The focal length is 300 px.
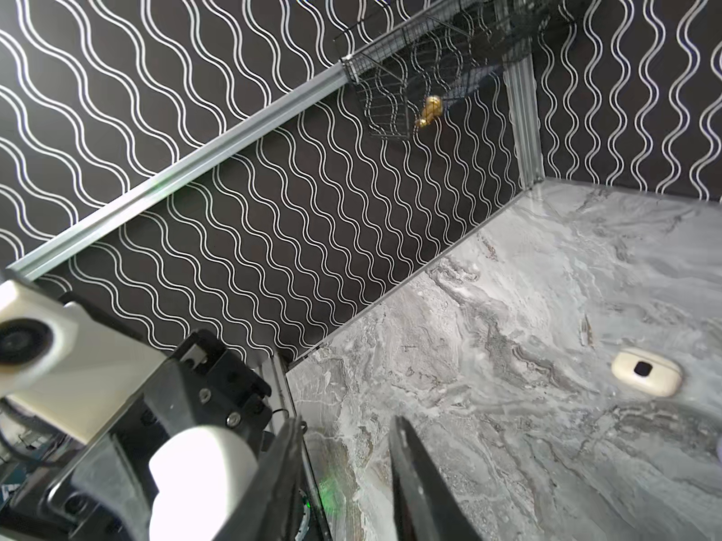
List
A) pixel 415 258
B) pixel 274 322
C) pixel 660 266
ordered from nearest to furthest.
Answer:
pixel 660 266 → pixel 274 322 → pixel 415 258

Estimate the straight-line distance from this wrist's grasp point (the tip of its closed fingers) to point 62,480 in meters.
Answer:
0.13

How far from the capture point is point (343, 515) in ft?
1.26

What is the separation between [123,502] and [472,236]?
0.67 meters

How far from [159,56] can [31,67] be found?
0.475 ft

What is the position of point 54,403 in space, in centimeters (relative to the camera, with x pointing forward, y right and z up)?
(13.5, -14.4, -5.9)

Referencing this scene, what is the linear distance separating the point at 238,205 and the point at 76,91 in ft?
0.79

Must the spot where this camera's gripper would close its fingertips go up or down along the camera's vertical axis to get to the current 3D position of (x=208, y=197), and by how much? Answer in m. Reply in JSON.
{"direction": "up", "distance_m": 0.161}

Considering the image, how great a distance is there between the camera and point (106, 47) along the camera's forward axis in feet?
1.20

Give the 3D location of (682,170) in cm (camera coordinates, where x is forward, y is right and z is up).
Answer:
(53.3, 53.8, 15.8)

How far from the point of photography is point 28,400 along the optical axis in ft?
0.42

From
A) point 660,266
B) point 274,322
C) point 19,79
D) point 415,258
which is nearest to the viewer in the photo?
point 19,79

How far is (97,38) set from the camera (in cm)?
36.0

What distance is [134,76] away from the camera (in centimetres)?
38.9

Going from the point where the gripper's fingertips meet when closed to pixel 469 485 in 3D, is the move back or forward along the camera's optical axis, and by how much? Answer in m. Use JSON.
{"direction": "forward", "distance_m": 0.261}

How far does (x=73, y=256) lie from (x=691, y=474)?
76.9 cm

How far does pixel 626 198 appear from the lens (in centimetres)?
57.4

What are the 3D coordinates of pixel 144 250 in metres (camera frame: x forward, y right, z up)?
(0.470, -0.351, 0.031)

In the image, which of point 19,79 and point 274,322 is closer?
point 19,79

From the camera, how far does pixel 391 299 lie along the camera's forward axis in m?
0.64

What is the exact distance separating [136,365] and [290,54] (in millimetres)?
475

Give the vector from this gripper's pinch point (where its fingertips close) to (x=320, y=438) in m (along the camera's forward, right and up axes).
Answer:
(0.377, -0.059, -0.196)

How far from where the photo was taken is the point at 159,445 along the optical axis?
150 mm

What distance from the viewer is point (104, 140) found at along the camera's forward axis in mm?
399

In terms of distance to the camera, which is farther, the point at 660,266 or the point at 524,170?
the point at 524,170

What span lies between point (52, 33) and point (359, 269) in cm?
56.3

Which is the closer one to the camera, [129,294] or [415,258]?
[129,294]
